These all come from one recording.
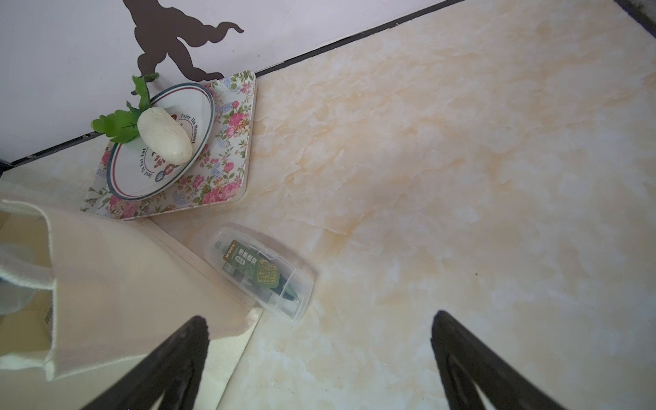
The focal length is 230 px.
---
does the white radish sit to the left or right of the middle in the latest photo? left
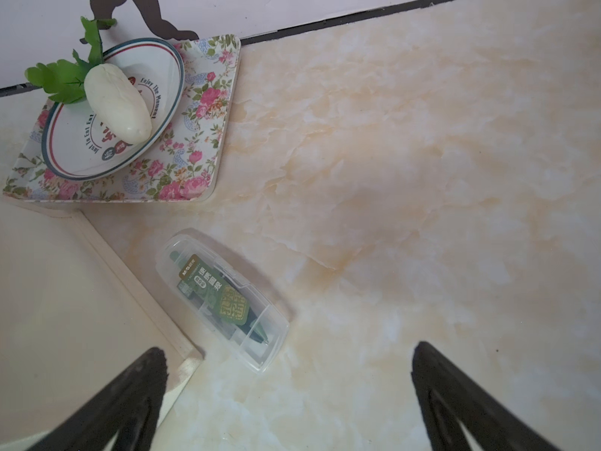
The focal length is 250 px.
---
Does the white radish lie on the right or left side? left
